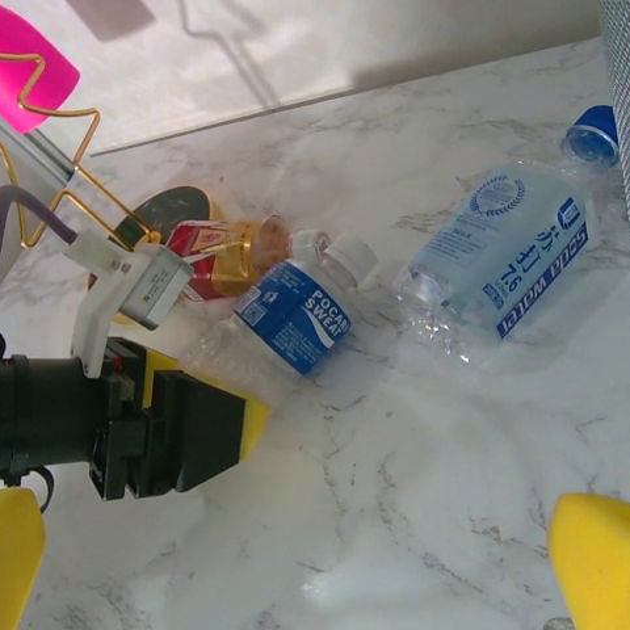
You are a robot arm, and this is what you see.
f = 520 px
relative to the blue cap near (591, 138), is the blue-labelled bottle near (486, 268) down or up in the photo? down
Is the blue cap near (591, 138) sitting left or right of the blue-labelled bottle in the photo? right
